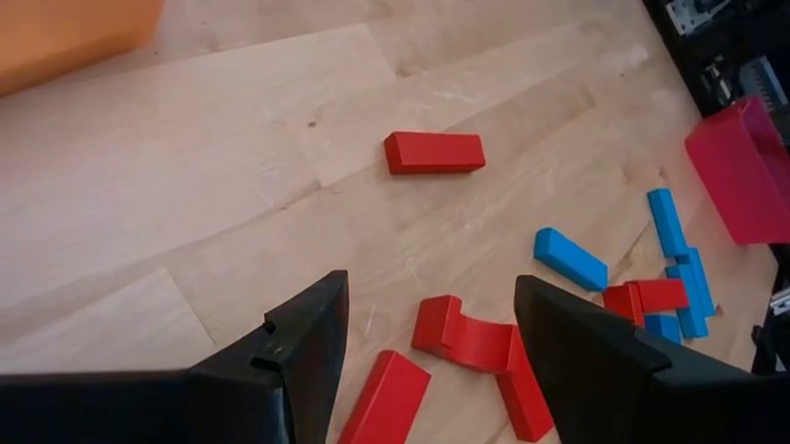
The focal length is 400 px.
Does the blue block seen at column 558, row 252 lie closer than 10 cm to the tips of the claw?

no

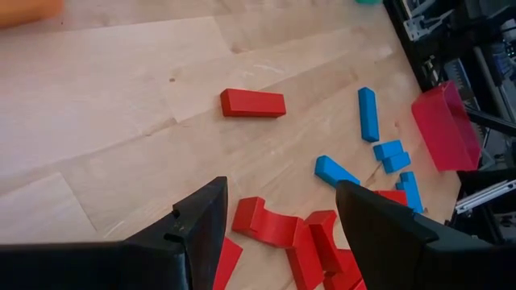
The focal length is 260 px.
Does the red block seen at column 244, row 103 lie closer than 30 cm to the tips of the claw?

yes

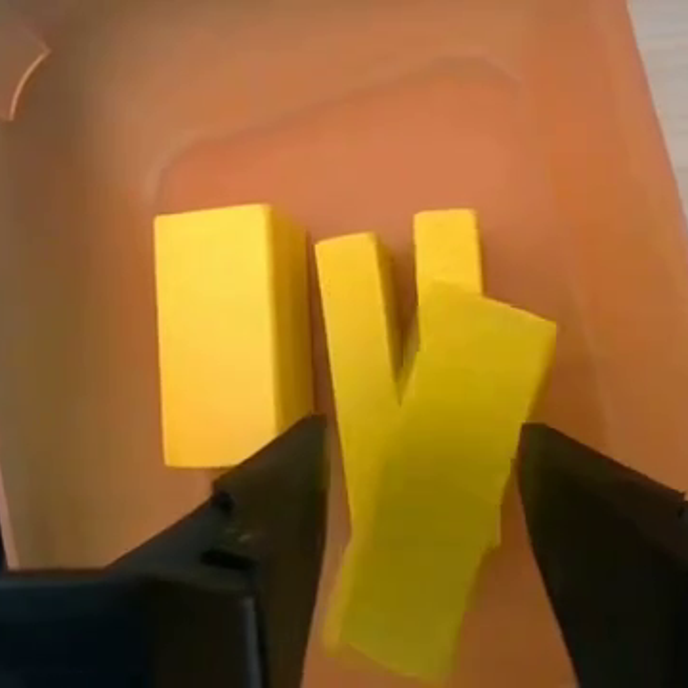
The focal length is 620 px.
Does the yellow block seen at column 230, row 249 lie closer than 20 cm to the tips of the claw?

yes

